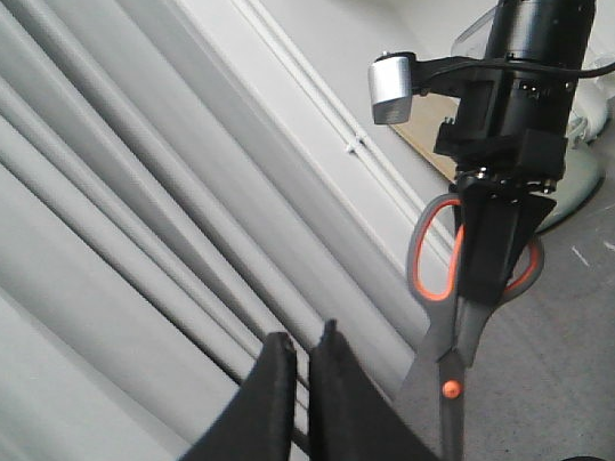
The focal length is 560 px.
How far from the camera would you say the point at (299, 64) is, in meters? Roughly 1.185 meters from the viewpoint.
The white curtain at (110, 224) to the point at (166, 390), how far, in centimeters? Roughly 23.0 centimeters in a straight line.
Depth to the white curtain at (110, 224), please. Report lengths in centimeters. It's 73.9 centimeters away.
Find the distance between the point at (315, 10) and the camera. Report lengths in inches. Depth: 50.7 inches.
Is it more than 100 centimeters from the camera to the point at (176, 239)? no
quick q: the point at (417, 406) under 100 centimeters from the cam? yes
